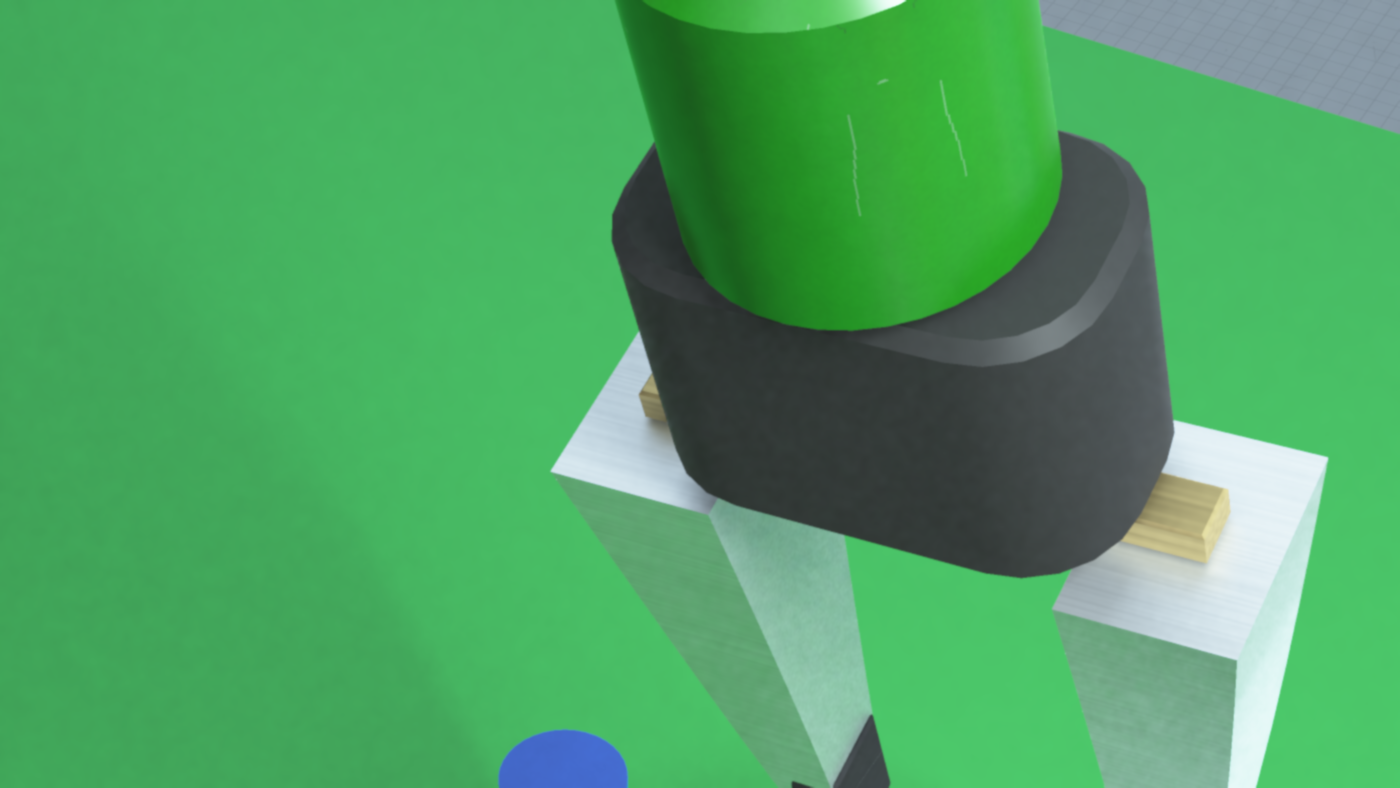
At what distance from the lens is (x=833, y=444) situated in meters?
0.392

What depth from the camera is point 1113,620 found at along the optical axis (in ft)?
1.312

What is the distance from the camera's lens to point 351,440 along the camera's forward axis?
0.977 m

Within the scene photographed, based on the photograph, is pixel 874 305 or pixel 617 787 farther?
pixel 617 787

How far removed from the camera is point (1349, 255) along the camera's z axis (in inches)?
41.63

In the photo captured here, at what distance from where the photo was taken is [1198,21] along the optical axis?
268.4 centimetres

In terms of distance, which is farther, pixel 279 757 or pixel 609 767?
pixel 279 757

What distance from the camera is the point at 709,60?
338mm

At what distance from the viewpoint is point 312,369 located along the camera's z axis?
3.297 ft

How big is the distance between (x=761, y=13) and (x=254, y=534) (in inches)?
24.99

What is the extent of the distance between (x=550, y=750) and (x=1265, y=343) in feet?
1.320

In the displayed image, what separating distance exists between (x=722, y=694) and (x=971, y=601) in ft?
1.475

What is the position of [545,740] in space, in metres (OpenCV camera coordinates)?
(-0.036, 0.081, 0.705)

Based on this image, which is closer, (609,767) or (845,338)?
(845,338)

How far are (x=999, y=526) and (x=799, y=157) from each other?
0.225ft

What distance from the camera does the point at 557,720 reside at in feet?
2.894

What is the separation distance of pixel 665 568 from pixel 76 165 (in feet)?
2.266

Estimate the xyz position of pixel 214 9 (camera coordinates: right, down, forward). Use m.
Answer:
(-0.190, -0.150, 1.173)

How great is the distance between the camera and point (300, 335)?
3.343 feet

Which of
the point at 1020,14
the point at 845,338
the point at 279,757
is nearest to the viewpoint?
the point at 1020,14

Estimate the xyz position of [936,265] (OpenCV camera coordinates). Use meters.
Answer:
(0.028, -0.015, 0.360)

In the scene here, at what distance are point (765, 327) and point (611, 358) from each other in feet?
2.076

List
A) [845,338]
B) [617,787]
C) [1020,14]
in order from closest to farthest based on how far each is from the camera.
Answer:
1. [1020,14]
2. [845,338]
3. [617,787]
